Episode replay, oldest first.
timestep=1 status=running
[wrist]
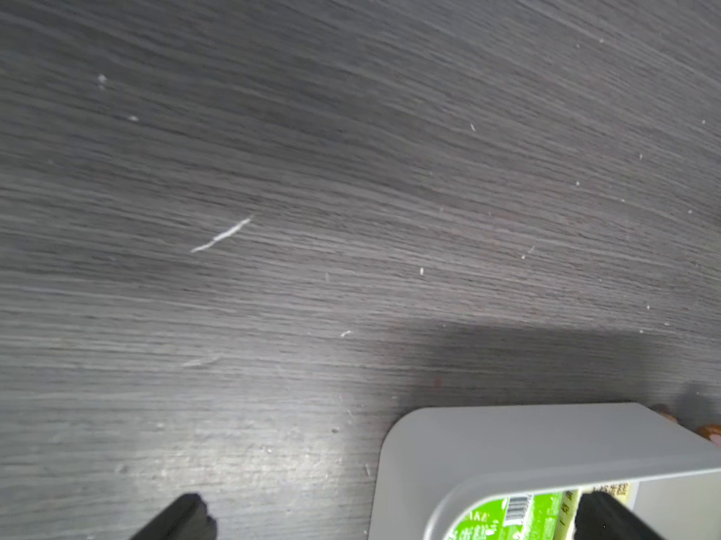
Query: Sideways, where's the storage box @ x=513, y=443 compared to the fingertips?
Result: right by 5.7 centimetres
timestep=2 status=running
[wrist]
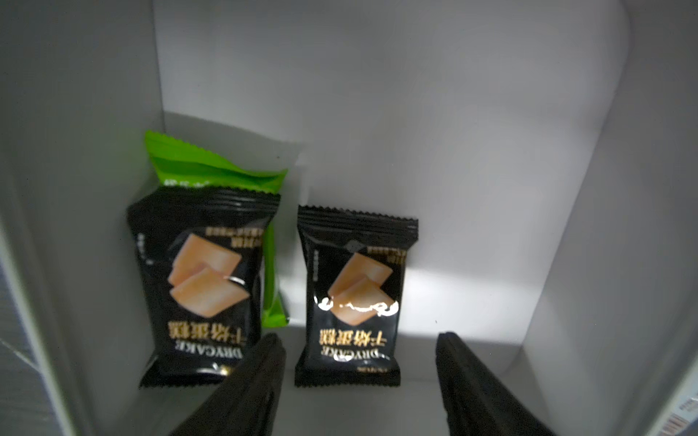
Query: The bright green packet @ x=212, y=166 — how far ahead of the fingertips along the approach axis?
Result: about 3.0 centimetres
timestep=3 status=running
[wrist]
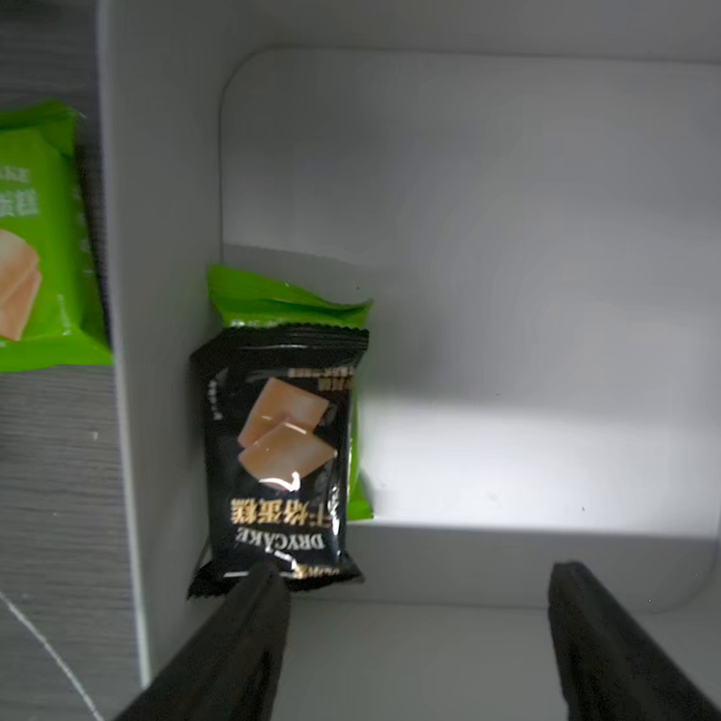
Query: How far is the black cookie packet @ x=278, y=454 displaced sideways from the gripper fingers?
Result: left by 3.4 centimetres
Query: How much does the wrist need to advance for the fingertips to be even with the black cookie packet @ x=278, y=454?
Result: about 3.3 centimetres
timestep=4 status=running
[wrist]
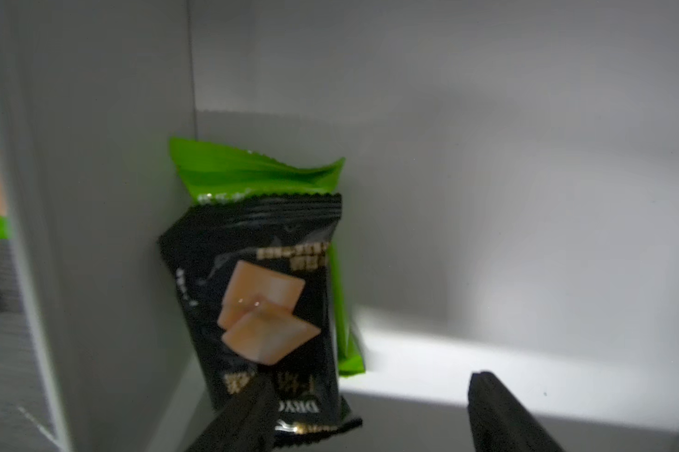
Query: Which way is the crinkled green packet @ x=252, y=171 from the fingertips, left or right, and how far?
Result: left by 3.4 centimetres
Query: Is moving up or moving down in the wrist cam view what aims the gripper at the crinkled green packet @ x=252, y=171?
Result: up
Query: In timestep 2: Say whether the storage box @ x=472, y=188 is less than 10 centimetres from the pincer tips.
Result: yes
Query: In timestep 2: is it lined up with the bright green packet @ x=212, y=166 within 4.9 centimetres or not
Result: no
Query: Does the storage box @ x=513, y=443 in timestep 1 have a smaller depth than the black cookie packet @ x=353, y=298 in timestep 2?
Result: no
